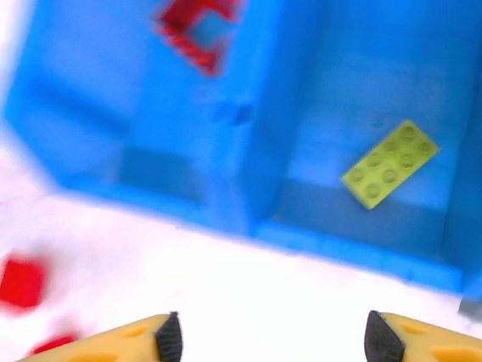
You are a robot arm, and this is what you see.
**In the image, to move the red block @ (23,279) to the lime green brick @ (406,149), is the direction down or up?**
Up

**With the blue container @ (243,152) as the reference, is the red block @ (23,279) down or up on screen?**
Down

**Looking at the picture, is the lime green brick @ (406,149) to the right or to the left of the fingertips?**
Right

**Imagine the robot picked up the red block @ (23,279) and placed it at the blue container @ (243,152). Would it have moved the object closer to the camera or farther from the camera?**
Closer

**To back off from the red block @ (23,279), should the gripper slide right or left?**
Right

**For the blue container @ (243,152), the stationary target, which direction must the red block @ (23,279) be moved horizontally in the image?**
Right

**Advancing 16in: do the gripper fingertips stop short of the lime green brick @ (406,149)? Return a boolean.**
False

